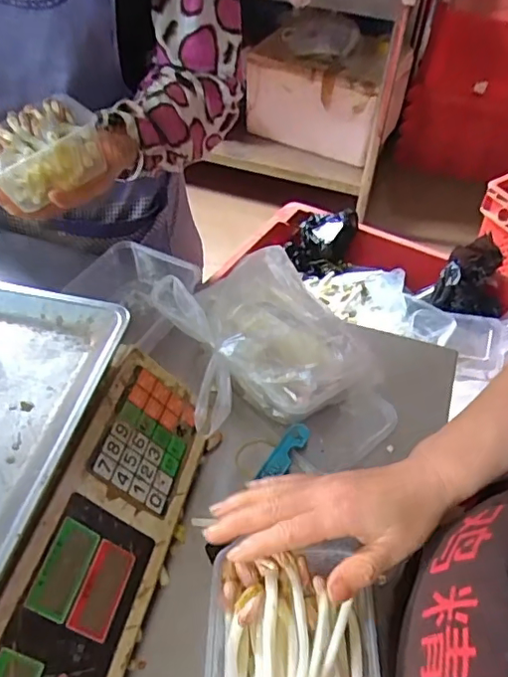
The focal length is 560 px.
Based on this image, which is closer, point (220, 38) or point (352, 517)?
point (352, 517)

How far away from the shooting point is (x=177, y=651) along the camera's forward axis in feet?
1.278

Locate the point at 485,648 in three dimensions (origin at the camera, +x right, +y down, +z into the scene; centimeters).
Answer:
(11.2, 15.0, 25.2)

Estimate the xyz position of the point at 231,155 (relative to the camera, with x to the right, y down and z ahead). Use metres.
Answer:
(-0.082, -0.665, 2.144)

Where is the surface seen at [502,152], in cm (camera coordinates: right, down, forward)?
(100.8, -74.0, 231.8)

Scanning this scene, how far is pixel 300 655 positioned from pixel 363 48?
2.130 metres

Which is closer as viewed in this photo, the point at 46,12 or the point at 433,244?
the point at 46,12

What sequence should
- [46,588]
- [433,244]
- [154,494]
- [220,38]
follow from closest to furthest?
[46,588]
[154,494]
[220,38]
[433,244]

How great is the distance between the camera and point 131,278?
0.689 m

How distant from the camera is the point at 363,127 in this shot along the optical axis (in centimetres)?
203.9

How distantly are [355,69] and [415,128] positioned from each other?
496 mm

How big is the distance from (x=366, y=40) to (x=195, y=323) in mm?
1887

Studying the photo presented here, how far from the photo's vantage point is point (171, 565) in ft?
1.412

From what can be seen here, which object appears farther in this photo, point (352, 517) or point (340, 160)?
point (340, 160)

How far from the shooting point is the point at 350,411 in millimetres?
546

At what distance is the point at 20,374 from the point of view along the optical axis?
1.408ft

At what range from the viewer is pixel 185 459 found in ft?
1.562

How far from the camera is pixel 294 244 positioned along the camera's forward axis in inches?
45.23

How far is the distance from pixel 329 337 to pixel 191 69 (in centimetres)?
42.1

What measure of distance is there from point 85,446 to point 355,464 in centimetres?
24.1

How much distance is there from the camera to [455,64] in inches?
84.79

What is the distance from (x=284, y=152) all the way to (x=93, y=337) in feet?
6.018

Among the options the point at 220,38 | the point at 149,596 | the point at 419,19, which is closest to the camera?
the point at 149,596
